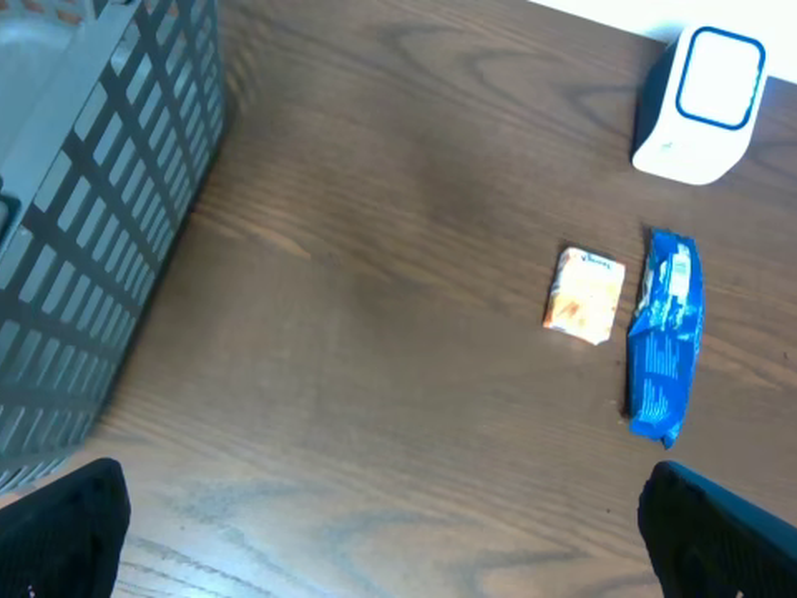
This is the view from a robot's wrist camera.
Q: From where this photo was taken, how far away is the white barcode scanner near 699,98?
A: Around 19.0 in.
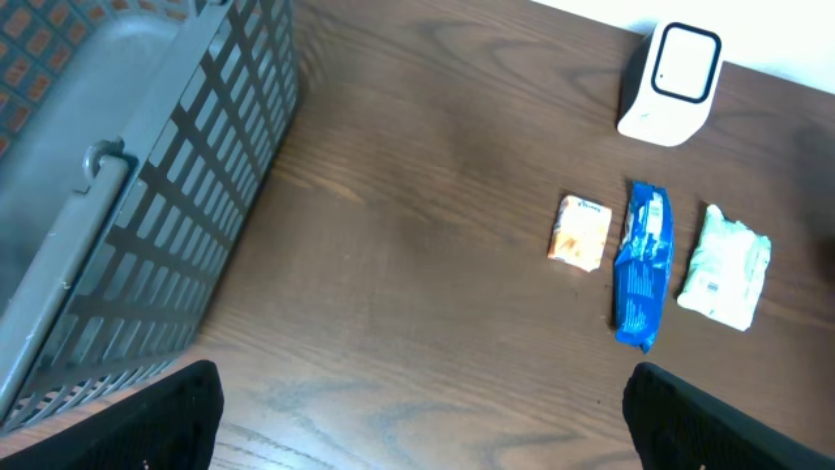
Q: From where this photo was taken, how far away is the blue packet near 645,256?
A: Around 18.6 in.
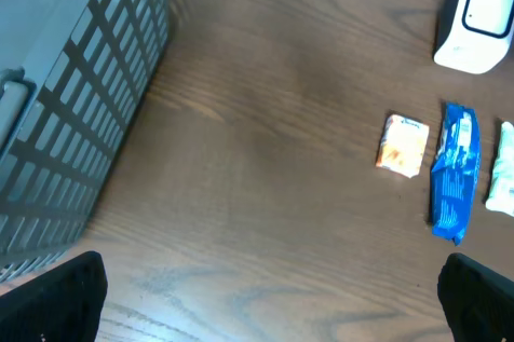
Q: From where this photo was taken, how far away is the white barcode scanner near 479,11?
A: Around 19.0 in.
